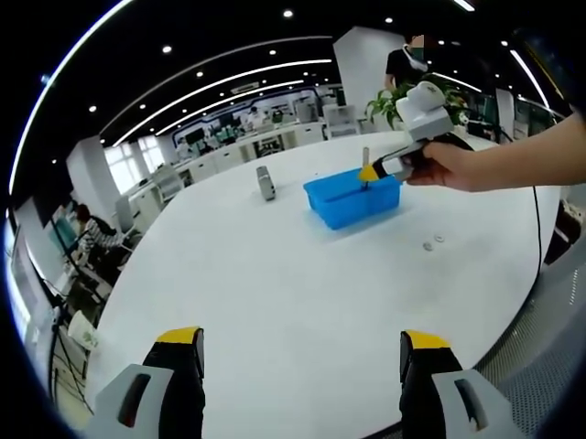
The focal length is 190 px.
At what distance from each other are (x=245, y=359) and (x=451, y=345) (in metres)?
0.22

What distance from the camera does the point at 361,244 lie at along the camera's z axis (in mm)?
288

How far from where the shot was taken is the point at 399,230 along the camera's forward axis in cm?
29.5

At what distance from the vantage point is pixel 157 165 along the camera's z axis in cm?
424.3

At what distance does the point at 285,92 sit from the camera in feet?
14.08

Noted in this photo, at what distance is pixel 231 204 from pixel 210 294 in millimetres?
334

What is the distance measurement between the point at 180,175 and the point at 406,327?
3219 mm

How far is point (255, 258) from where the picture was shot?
31.5 centimetres

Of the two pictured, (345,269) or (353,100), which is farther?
(353,100)

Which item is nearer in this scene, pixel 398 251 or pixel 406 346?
pixel 406 346

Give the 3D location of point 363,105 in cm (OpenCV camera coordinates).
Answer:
(102.3, -230.2, 266.5)

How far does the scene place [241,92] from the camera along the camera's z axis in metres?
4.05

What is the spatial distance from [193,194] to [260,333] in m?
0.80

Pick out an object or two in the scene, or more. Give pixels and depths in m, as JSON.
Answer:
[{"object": "blue container", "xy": [352, 202], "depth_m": 0.312}, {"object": "white table", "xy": [276, 274], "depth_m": 0.276}]

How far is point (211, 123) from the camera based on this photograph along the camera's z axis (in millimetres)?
4304

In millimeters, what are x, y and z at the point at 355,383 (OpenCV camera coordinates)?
(48, 136, 138)

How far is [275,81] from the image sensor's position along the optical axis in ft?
13.25

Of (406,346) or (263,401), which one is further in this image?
(263,401)
